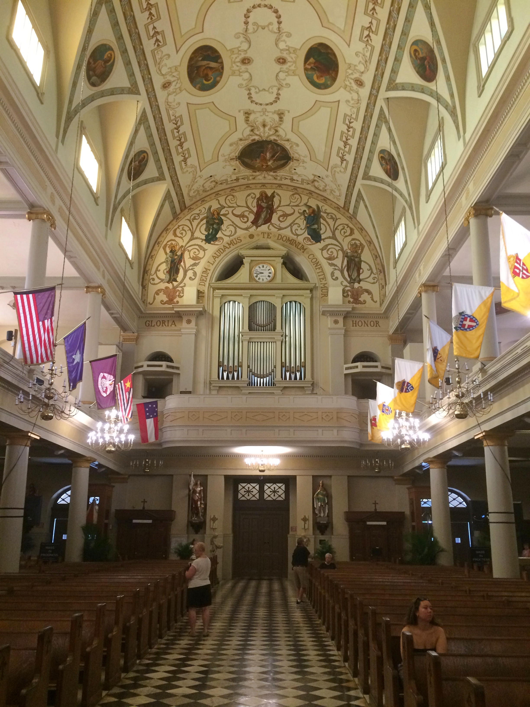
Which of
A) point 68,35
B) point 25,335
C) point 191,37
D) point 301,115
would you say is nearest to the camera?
point 25,335

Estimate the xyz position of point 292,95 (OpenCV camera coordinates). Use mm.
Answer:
(934, -8802, 21703)

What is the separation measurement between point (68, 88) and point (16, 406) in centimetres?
799

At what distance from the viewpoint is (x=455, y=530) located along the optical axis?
84.3 feet

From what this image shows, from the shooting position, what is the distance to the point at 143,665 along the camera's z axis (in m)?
9.01

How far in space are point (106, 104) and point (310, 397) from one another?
11.7 metres

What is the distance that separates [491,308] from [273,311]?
13.9 meters

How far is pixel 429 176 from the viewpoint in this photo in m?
19.4

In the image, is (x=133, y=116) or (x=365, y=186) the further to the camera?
(x=365, y=186)

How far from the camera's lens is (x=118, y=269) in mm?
21891

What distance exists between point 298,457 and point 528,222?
1255 centimetres

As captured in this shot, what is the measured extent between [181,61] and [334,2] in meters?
5.00

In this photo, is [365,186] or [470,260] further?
[365,186]

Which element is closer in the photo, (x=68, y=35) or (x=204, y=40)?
(x=68, y=35)

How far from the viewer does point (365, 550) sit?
79.3 feet

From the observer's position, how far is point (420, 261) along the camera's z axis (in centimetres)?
2041

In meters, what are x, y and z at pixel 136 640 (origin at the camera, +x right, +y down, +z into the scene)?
(-1.83, 4.09, 9.07)

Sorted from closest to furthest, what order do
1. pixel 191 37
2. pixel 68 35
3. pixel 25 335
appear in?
pixel 25 335 < pixel 68 35 < pixel 191 37

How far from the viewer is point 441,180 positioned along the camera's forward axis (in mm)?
17484

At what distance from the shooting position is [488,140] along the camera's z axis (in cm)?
1395

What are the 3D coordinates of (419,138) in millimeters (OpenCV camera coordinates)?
(4768, -6627, 19594)

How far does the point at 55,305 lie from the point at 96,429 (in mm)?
6516

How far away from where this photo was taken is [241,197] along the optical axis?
27484 millimetres
